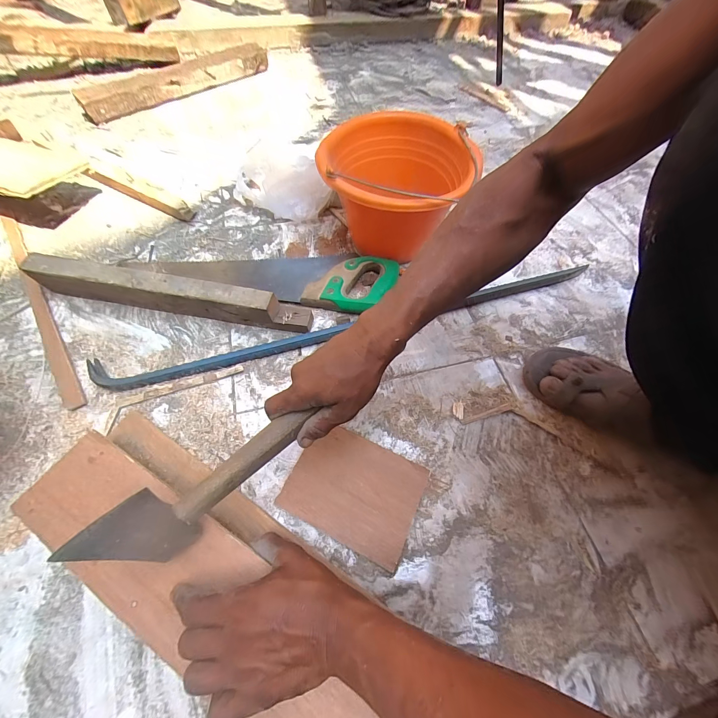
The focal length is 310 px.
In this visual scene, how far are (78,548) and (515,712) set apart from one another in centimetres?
27.9

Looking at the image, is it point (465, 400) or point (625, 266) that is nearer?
point (465, 400)

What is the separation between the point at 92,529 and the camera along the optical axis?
0.212m

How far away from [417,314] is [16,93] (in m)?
1.396

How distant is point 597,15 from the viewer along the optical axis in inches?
42.79

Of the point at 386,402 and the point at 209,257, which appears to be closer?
the point at 386,402

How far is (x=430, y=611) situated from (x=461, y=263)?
0.364m

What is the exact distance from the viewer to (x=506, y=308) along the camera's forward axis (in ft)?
1.746

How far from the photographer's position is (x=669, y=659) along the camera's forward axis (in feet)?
1.031

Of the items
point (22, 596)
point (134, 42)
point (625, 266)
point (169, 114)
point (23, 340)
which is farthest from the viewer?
point (134, 42)

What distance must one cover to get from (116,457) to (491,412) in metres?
0.469

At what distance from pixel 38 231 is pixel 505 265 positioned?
2.763 feet

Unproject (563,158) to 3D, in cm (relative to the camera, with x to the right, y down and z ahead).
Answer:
(16.4, -16.1, 24.7)

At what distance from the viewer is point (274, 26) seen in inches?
39.24

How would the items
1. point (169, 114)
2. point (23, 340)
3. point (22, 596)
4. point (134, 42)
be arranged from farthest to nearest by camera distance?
1. point (134, 42)
2. point (169, 114)
3. point (23, 340)
4. point (22, 596)

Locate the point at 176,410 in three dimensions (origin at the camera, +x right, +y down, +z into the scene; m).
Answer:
(-0.257, 0.072, 0.434)

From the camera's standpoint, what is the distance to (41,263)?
1.584ft

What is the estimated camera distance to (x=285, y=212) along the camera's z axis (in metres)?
0.612

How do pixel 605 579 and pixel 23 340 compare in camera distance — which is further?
pixel 23 340

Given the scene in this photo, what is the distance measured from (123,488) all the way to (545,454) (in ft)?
1.674

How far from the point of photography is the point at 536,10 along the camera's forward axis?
1.021 m

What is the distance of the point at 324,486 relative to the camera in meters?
0.377

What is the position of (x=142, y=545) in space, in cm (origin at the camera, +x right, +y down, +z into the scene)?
(-17.8, 15.4, 25.4)
